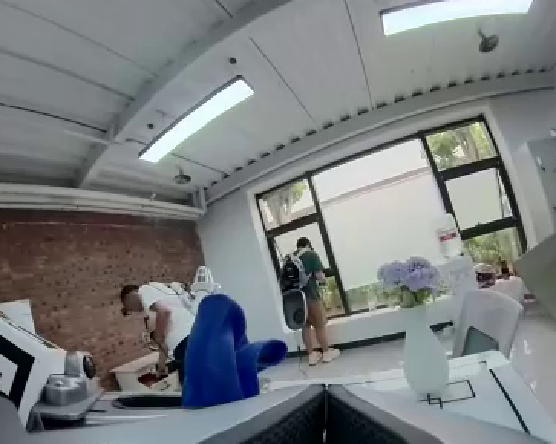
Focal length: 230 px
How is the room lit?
It is lit by daylight from the large window and by long light fixtures on the ceiling.
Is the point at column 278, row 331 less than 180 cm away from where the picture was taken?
No
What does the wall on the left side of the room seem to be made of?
It seems to be made of reddish-brown brick.
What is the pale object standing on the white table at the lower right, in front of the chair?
A vase holding purple flowers
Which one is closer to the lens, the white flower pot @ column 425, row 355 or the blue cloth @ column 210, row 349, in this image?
The blue cloth
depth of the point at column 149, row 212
About 322 cm
